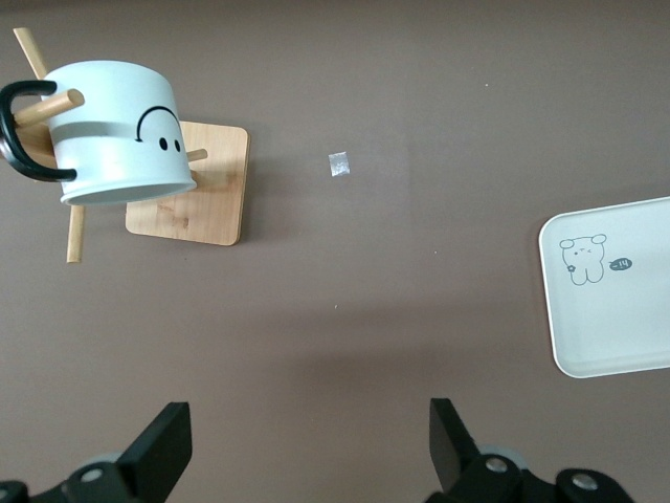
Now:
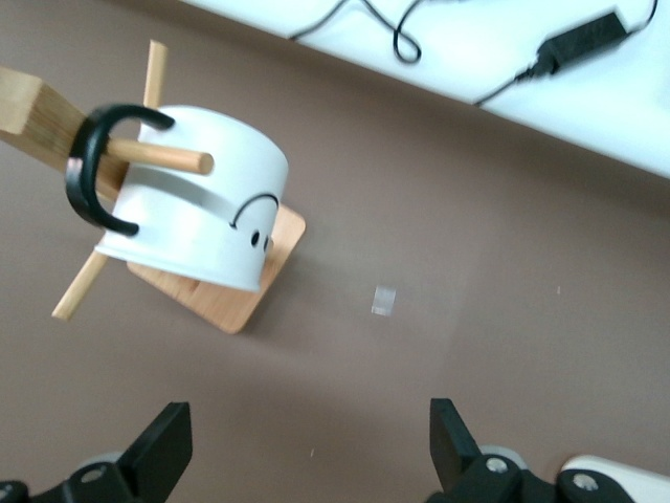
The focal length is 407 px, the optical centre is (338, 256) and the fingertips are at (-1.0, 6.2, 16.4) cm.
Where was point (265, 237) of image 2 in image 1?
[174, 141]
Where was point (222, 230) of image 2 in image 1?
[133, 146]
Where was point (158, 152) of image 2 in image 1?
[45, 106]
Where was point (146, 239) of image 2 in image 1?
[85, 175]
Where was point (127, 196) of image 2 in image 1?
[59, 154]
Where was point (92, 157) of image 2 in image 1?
[10, 134]
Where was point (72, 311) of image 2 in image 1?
[79, 254]
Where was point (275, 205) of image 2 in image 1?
[170, 114]
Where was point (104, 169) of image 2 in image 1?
[27, 141]
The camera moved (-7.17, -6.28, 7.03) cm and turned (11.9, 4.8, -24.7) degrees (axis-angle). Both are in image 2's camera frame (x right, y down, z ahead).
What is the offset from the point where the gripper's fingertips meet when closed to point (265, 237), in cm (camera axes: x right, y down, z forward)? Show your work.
Same point in image 1: (174, 141)
Lens distortion: small
Corrected for the turn = (174, 141) rotated by (-11.9, -4.8, 24.7) degrees = (189, 161)
Parallax in x = 189 - 265 = -76 px
Pixels from centre = 189 - 338 = -149 px
Depth = (focal length * move right - pixels from centre * move ahead) / parallax = (407 * (-7.17) - (-149) * 7.03) / (-76) = (-2918.19 - (-1047.47)) / (-76) = -1870.72 / (-76) = 24.6 cm
Right of the camera = (x - centre x) * depth / focal length = (265 - 338) * 24.6 / 407 = -4.4 cm
Down from the camera = (y - centre y) * depth / focal length = (237 - 256) * 24.6 / 407 = -1.1 cm
From the fingertips = (right, down, depth) - fingertips = (-4.4, -1.1, 24.6) - (-1.0, 6.2, 16.4) = (-3.4, -7.3, 8.2) cm
Between the fingers? no
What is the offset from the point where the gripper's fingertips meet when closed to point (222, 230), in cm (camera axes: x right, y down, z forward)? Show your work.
Same point in image 1: (133, 146)
Lens distortion: small
Corrected for the turn = (133, 146) rotated by (-11.9, -4.8, 24.7) degrees = (149, 147)
Parallax in y = 147 - 230 = -83 px
Pixels from centre = 147 - 256 = -109 px
Depth = (focal length * move down - pixels from centre * move ahead) / parallax = (407 * (-6.28) - (-109) * 7.03) / (-83) = (-2555.96 - (-766.27)) / (-83) = -1789.69 / (-83) = 21.6 cm
Right of the camera = (x - centre x) * depth / focal length = (222 - 338) * 21.6 / 407 = -6.2 cm
Down from the camera = (y - centre y) * depth / focal length = (230 - 256) * 21.6 / 407 = -1.4 cm
From the fingertips = (right, down, depth) - fingertips = (-6.2, -1.4, 21.6) - (-1.0, 6.2, 16.4) = (-5.2, -7.6, 5.2) cm
Between the fingers? no
